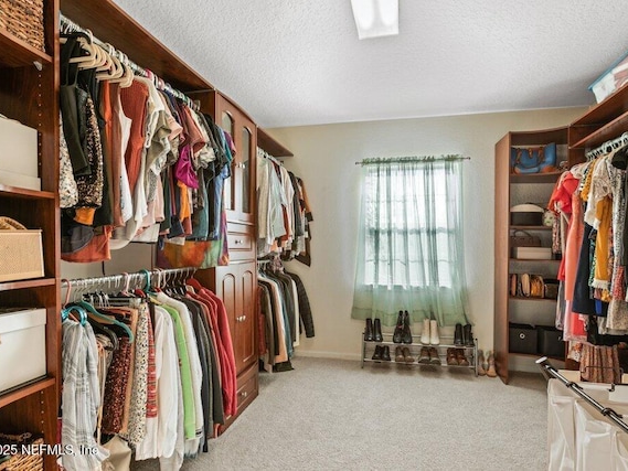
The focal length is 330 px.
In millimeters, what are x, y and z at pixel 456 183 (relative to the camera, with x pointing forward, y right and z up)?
(3225, 1399, 508)

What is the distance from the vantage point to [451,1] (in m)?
1.69

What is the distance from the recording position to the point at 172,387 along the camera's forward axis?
1.54 m

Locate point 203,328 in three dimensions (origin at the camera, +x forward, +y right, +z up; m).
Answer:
(1.82, -0.59, -0.50)

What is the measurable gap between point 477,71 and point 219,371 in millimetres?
2648

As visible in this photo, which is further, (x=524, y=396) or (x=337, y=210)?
(x=337, y=210)

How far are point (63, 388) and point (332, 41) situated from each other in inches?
85.7

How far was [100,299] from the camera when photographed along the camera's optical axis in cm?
158

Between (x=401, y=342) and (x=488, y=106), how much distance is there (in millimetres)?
2377

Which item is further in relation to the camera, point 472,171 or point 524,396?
point 472,171

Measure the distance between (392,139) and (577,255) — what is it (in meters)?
1.97

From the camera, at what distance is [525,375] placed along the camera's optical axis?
119 inches

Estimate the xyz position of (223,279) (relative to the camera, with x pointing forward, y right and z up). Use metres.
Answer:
(2.19, -0.58, -0.29)

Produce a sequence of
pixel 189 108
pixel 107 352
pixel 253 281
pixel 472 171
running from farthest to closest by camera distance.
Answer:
pixel 472 171, pixel 253 281, pixel 189 108, pixel 107 352

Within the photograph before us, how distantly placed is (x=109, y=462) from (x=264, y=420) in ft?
3.24

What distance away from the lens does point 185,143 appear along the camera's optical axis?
5.28ft

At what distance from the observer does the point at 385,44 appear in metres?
2.10

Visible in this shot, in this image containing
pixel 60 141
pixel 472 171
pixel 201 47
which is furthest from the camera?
pixel 472 171

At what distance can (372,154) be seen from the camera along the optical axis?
3.52 meters

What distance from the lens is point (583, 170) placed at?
85.8 inches

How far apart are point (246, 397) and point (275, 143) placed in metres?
2.24

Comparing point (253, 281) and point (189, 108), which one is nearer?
point (189, 108)

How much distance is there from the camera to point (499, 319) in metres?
3.02
